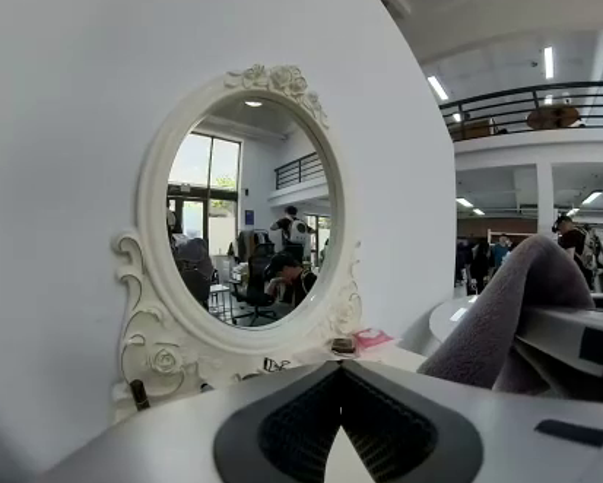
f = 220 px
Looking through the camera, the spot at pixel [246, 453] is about 4.4 cm away.
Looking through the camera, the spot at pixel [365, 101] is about 71.7 cm away.
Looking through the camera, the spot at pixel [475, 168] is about 274.2 cm away.
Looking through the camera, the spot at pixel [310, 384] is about 8.0 cm away.
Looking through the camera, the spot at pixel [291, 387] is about 7.9 cm away.
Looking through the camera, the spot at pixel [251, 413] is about 6.2 cm away.
